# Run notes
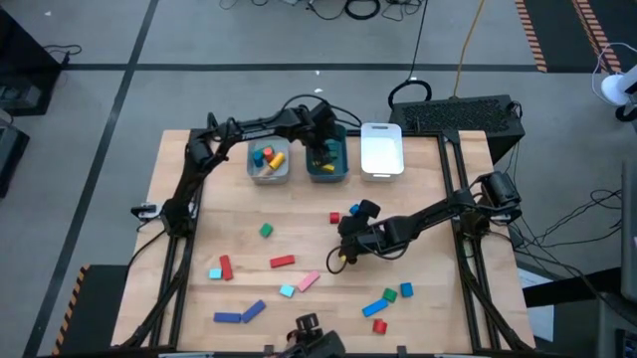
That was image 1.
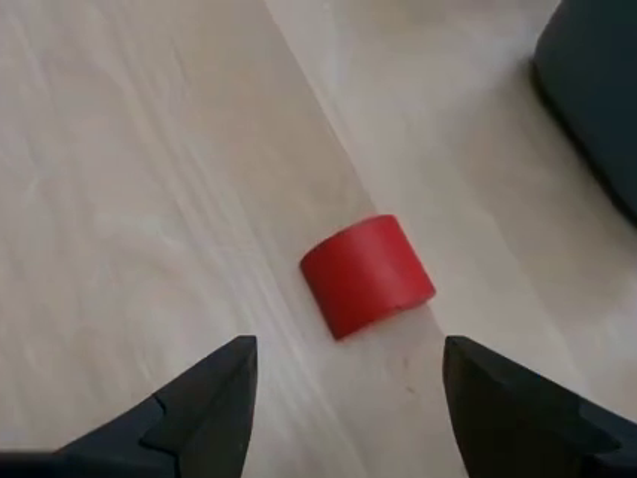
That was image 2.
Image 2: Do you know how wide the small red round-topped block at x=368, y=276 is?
Approx. 3.5cm.
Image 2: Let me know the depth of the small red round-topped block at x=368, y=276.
Approx. 14.6cm.
